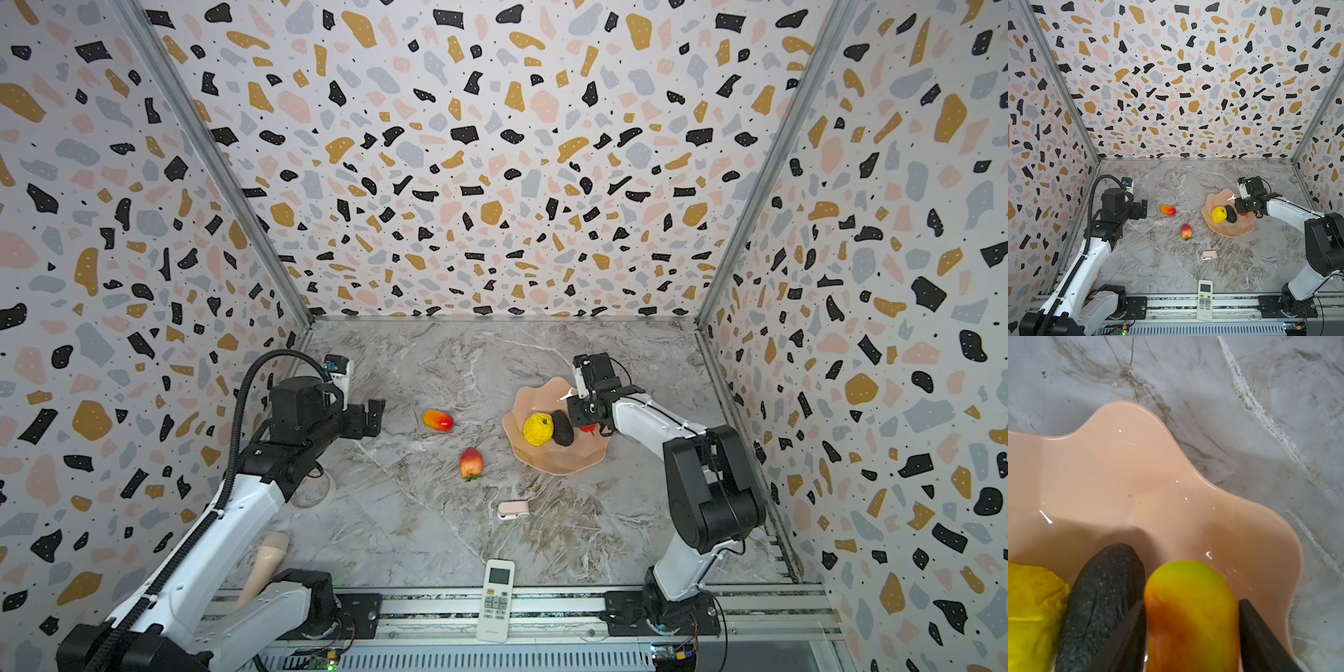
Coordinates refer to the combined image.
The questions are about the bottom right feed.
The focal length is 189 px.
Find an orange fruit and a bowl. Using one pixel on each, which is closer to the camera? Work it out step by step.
Orange fruit: at (1186, 583), depth ≈ 8.4 cm
Bowl: at (1117, 467), depth ≈ 11.4 cm
Comparison: 8.4 < 11.4
Closer: orange fruit
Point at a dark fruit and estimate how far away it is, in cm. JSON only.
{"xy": [1107, 591], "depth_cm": 10.6}
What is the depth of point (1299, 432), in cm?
16.4
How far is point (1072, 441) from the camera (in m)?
0.108
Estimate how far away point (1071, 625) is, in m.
0.100
